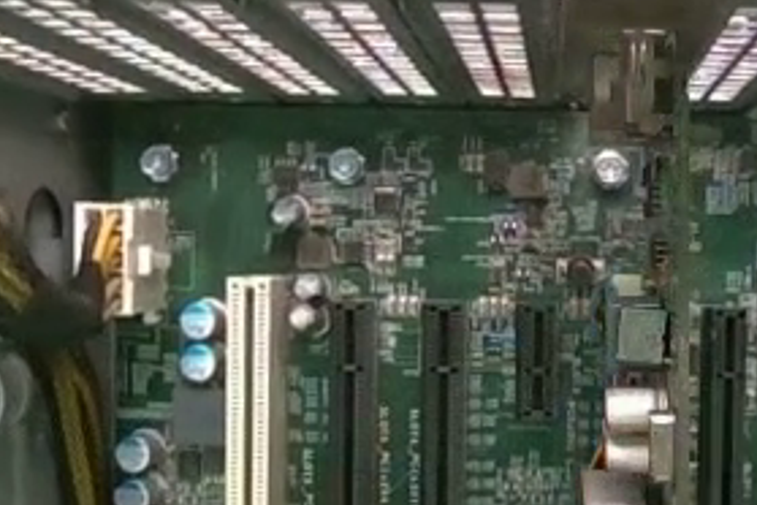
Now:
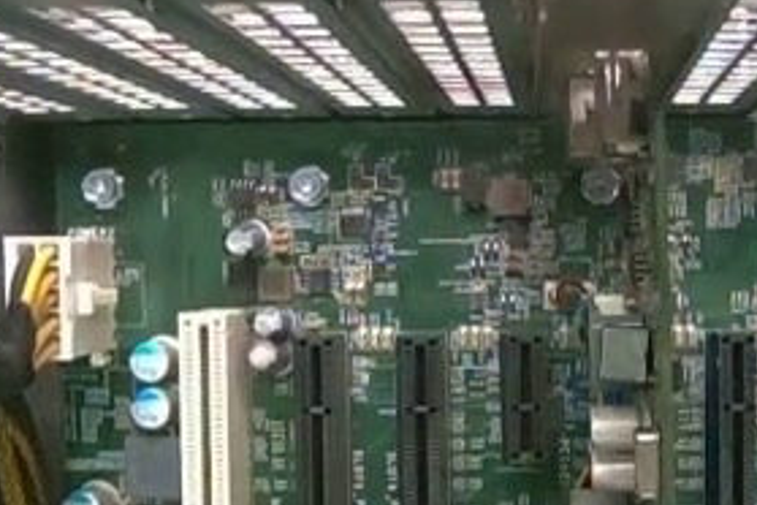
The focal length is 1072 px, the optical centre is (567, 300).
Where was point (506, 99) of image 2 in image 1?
[528, 92]
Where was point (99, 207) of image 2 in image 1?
[154, 180]
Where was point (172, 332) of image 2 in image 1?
[219, 294]
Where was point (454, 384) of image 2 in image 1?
[473, 349]
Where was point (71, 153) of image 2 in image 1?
[129, 130]
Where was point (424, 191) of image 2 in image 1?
[451, 173]
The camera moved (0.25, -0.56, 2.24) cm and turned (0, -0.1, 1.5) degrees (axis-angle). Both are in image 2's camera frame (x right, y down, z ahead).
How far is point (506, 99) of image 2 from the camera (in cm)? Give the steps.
Same point in image 1: (528, 92)
Lens distortion: small
Without the rotation = (528, 92) rotated by (0, 0.1, -1.5) degrees = (524, 93)
Parallax in x = 524 - 506 = 18 px
Pixels from centre = 524 - 567 = -43 px
Depth = (focal length * move right - pixels from centre * move ahead) / parallax = (1072 * 0.25 - (-43) * 2.24) / 18 = (268 - (-96.32)) / 18 = 364.32 / 18 = 20.2 cm
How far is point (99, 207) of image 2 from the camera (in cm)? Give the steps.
Same point in image 1: (154, 180)
Lens distortion: small
Without the rotation = (154, 180) rotated by (0, 0.1, -1.5) degrees = (153, 191)
Parallax in x = 153 - 99 = 54 px
Pixels from centre = 153 - 567 = -414 px
Depth = (focal length * move right - pixels from centre * move ahead) / parallax = (1072 * 0.25 - (-414) * 2.24) / 54 = (268 - (-927.36)) / 54 = 1195.36 / 54 = 22.1 cm
